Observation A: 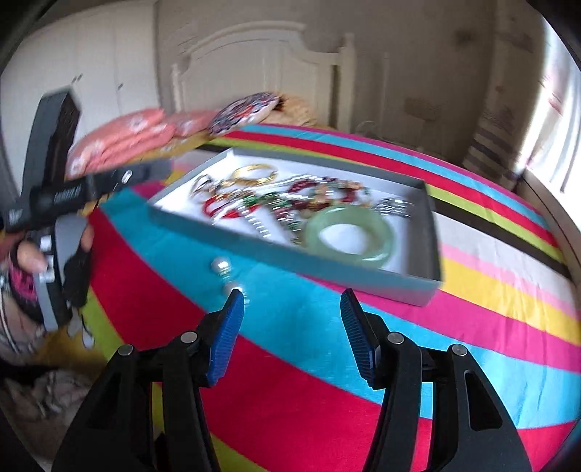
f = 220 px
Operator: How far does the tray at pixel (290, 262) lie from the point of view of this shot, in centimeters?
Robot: roughly 17.2 centimetres
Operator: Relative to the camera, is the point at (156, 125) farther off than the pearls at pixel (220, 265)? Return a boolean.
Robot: true
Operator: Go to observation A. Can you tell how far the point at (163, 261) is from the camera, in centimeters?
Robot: roughly 19.1 centimetres
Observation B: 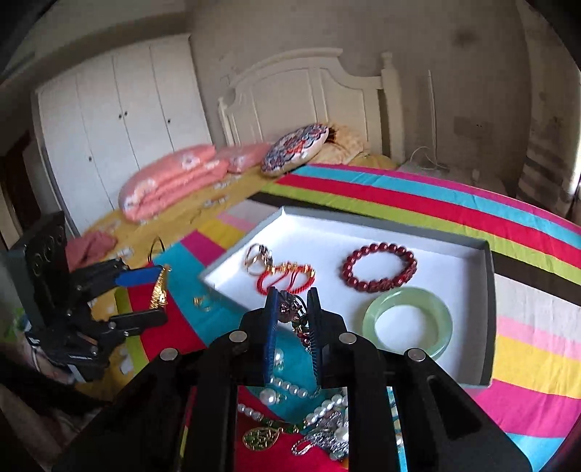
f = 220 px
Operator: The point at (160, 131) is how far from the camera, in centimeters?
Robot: roughly 177.0 centimetres
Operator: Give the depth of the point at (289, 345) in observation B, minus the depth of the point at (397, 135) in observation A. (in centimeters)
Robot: -76.7 centimetres
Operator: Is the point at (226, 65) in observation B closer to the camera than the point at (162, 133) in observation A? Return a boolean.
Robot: false
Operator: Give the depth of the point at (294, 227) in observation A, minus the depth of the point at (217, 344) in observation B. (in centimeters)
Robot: 14.0 centimetres
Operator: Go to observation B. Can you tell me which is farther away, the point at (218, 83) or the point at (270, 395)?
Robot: the point at (218, 83)
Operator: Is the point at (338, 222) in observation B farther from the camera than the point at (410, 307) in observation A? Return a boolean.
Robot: true
